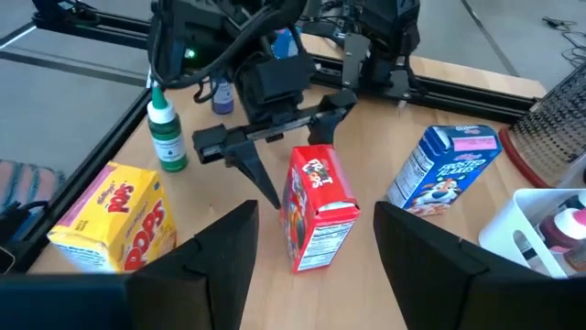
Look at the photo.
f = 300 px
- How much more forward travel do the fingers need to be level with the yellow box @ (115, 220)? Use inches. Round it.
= 3
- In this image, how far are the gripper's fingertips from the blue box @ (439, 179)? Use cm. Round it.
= 27
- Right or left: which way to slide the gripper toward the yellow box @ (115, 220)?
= left
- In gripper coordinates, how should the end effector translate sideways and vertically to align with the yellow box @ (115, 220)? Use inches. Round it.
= 5 left, 2 down
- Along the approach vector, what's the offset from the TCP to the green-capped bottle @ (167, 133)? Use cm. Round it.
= 23
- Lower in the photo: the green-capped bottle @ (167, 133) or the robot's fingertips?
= the robot's fingertips
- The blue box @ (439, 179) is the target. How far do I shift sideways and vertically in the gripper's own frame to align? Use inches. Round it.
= 6 right, 3 down
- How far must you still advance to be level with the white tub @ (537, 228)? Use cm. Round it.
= 17
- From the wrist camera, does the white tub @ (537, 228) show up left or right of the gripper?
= right
